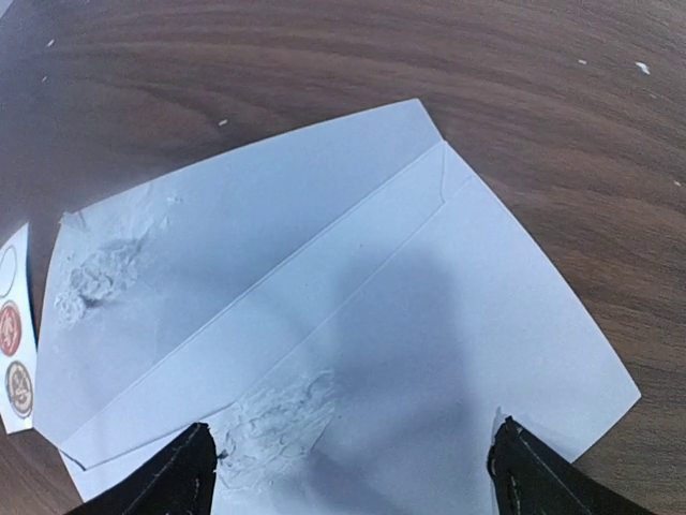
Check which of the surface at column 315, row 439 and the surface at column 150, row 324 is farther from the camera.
The surface at column 150, row 324.
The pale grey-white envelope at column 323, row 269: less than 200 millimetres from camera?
Yes.
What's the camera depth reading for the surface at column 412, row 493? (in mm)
Approximately 96 millimetres.
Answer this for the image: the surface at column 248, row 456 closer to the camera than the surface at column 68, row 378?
Yes.
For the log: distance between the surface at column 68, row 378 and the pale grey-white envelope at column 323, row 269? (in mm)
Approximately 136 millimetres.
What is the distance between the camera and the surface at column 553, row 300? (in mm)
Approximately 100 millimetres.
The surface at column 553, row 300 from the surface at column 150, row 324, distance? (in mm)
Approximately 143 millimetres.
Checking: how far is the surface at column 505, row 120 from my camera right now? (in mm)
Approximately 114 millimetres.
